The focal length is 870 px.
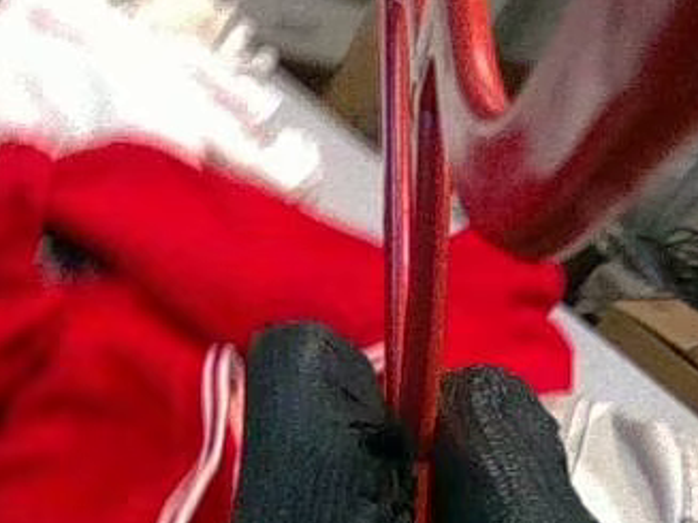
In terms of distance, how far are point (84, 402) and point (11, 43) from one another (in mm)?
376

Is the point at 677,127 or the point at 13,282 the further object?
the point at 13,282

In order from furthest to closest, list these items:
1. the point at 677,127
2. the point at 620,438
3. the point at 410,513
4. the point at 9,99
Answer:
1. the point at 9,99
2. the point at 620,438
3. the point at 410,513
4. the point at 677,127

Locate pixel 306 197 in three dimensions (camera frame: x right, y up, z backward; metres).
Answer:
(-0.036, 0.051, -0.709)

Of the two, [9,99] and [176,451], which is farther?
[9,99]

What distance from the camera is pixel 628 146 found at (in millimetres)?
51

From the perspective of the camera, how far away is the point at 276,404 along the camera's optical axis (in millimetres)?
77

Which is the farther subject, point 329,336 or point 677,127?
point 329,336

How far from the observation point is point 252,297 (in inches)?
16.24

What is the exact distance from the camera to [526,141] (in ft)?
0.197

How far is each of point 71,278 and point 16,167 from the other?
5.8 cm

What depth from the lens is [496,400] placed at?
83mm

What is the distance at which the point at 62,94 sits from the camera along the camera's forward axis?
2.019ft

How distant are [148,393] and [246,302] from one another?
3.19 inches

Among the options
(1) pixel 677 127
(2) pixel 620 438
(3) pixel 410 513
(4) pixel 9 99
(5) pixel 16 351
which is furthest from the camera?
(4) pixel 9 99

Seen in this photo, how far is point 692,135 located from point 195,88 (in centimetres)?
64.8

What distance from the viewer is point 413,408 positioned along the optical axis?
8.6 cm

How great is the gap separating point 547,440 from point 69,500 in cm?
25.8

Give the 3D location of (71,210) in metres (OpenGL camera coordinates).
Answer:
(-0.130, 0.023, -0.400)

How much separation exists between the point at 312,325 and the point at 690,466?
341mm

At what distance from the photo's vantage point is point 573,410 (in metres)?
0.418

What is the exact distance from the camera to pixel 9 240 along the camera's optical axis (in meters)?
0.333

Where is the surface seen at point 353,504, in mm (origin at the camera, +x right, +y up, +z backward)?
(0, -18, -64)
